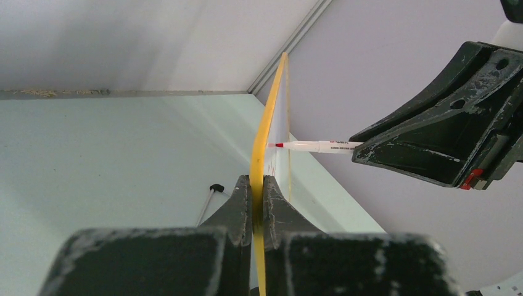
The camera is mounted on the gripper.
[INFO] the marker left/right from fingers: Right by 4 cm
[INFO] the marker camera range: 22 cm
